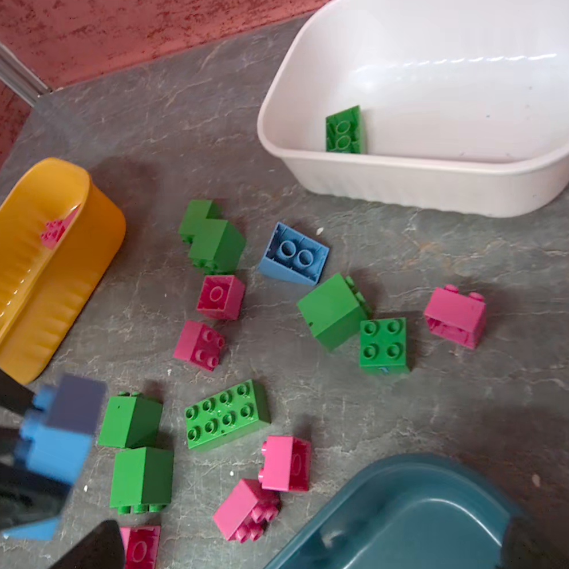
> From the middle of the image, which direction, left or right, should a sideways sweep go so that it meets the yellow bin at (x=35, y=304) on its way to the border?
left
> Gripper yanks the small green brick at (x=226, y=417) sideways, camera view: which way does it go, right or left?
right
